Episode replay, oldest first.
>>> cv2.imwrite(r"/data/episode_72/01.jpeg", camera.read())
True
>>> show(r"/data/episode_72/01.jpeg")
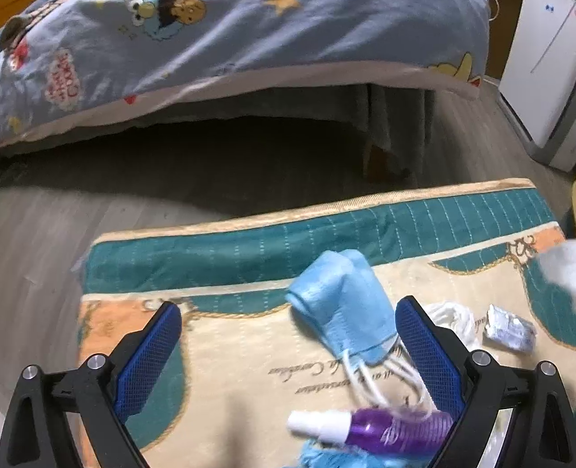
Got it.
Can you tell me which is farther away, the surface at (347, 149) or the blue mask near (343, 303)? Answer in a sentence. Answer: Of the two, the surface at (347, 149) and the blue mask near (343, 303), the farther is the surface at (347, 149).
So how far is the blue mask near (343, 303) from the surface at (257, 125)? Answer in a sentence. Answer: Going straight from the blue mask near (343, 303) to the surface at (257, 125) covers 60.7 centimetres.
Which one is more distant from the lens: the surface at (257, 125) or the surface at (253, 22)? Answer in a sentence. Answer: Between the surface at (257, 125) and the surface at (253, 22), the one lying at greater depth is the surface at (257, 125).
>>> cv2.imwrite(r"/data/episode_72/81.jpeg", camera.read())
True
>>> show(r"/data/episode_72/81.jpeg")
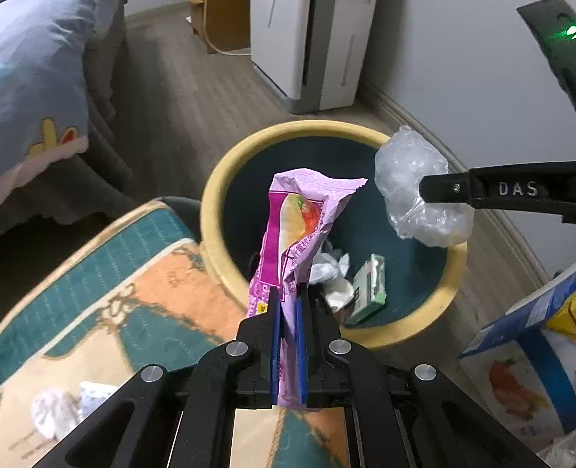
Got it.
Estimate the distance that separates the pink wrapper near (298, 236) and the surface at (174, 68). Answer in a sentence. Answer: The pink wrapper near (298, 236) and the surface at (174, 68) sit about 120.5 centimetres from each other.
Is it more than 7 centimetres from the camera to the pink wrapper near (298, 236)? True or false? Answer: True.
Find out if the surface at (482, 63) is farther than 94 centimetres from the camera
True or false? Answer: False.
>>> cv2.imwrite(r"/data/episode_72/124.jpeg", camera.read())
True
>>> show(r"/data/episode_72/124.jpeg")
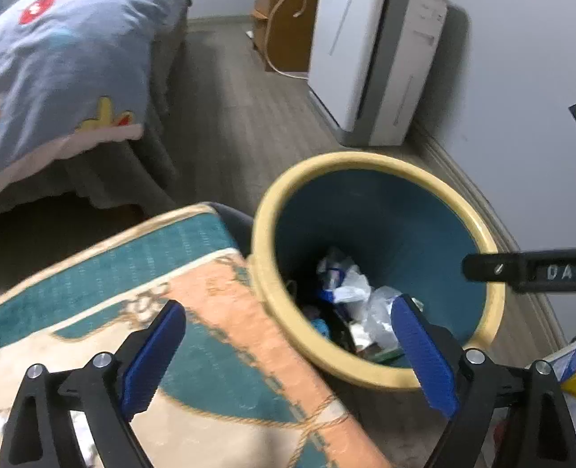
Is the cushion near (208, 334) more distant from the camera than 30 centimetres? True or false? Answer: False.
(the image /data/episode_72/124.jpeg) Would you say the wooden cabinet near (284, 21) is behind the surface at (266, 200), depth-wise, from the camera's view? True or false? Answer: True.
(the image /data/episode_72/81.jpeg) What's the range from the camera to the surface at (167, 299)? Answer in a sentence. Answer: The z-distance from the camera to the surface at (167, 299) is 21.5 centimetres.
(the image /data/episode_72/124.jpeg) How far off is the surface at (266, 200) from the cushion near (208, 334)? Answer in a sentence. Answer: Measured point to point, the cushion near (208, 334) and the surface at (266, 200) are 12.7 centimetres apart.
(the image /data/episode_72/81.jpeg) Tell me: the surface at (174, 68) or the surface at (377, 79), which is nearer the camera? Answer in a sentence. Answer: Comparing how far the surface at (174, 68) and the surface at (377, 79) are from the camera, the nearer is the surface at (377, 79).
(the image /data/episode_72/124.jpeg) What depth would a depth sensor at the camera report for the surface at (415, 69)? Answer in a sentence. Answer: From where the picture was taken, the surface at (415, 69) is about 59.9 centimetres away.
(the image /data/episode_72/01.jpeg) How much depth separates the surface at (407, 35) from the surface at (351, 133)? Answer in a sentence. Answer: Relative to the camera, the surface at (351, 133) is deeper than the surface at (407, 35) by 40.3 centimetres.
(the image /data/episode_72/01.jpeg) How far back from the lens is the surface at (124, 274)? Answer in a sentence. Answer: From where the picture was taken, the surface at (124, 274) is about 20.8 centimetres away.
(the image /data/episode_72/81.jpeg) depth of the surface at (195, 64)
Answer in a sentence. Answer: In camera coordinates, the surface at (195, 64) has a depth of 97.0 centimetres.
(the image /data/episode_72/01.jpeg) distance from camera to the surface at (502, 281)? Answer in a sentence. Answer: The surface at (502, 281) is at a depth of 18.5 centimetres.
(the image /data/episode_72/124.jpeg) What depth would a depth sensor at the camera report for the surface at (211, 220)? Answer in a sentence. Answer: From the lens, the surface at (211, 220) is about 26.6 centimetres away.
